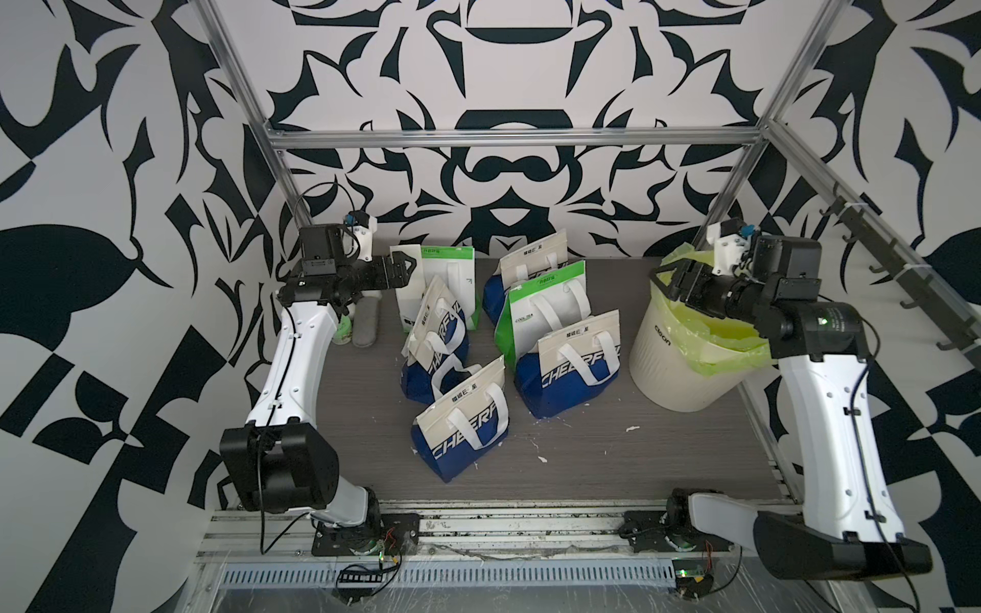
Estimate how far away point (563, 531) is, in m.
0.763
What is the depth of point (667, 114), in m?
0.939
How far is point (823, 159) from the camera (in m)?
0.793
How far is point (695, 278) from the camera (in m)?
0.566
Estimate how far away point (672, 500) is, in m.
0.682
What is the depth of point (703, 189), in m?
1.096
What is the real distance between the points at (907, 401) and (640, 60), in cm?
80.2
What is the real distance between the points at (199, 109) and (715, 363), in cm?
109.5
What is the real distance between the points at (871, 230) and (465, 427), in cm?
77.8
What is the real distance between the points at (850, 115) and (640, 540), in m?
0.904
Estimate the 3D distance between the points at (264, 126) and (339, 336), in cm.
53.9
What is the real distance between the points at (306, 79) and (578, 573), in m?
1.162
